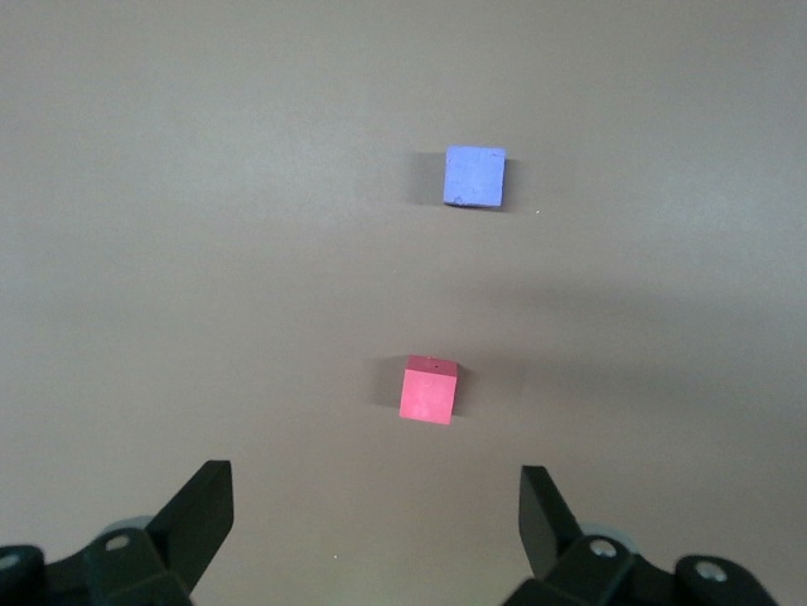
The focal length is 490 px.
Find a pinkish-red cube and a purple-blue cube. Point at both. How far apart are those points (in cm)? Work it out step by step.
Pinkish-red cube: at (428, 389), depth ≈ 56.2 cm
Purple-blue cube: at (476, 177), depth ≈ 51.8 cm
Offset across the image ≈ 23.7 cm
Depth offset = 56.2 − 51.8 = 4.4 cm
Straight-line distance = √(offset across the image² + depth offset²) = √(23.7² + 4.4²) = 24.1 cm
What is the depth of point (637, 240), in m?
0.571
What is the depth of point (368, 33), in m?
0.553
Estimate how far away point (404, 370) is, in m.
0.620
